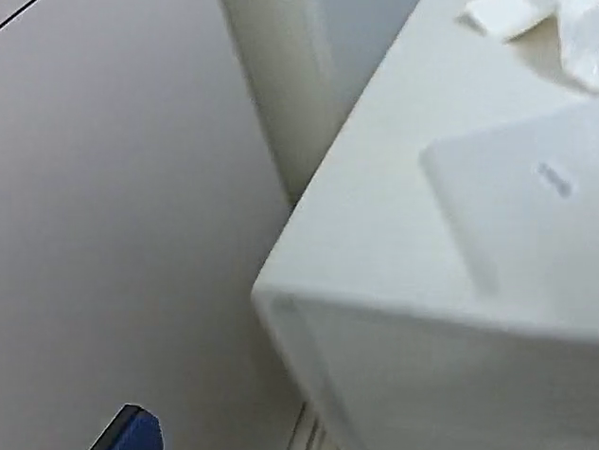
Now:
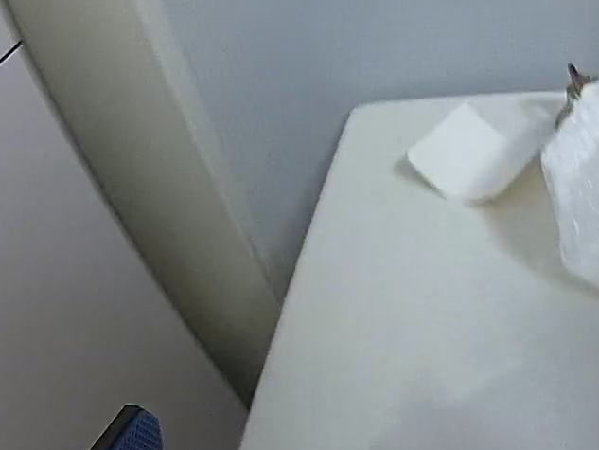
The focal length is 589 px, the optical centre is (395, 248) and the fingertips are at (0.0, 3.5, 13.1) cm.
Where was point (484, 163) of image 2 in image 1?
[519, 19]
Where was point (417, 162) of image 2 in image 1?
[471, 11]
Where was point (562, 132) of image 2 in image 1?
out of view
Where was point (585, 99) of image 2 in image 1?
out of view
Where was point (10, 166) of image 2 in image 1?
out of view
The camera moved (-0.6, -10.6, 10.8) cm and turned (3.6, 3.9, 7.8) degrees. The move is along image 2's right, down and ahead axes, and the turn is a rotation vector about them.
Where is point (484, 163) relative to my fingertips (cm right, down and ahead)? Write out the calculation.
Match in image 1: (519, 19)
Lens distortion: too large to triangulate
Estimated depth ≈ 31.0 cm
Right of the camera = (x − centre x) × depth / focal length = (484 − 395) × 31.0 / 589 = 4.7 cm
Down from the camera = (y − centre y) × depth / focal length = (163 − 248) × 31.0 / 589 = -4.5 cm
Offset = (right, down, depth) − fingertips = (4.7, -4.5, 31.0) − (0.0, 3.5, 13.1) = (4.7, -8.0, 17.9) cm
Is that point where the fingertips would close? no
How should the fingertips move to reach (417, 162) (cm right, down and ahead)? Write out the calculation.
Match in image 1: (471, 11)
Lens distortion: too large to triangulate
Estimated depth ≈ 31.0 cm
Right of the camera = (x − centre x) × depth / focal length = (417 − 395) × 31.0 / 589 = 1.2 cm
Down from the camera = (y − centre y) × depth / focal length = (162 − 248) × 31.0 / 589 = -4.5 cm
Offset = (right, down, depth) − fingertips = (1.2, -4.5, 31.0) − (0.0, 3.5, 13.1) = (1.2, -8.0, 17.9) cm
Is that point where the fingertips would close? no
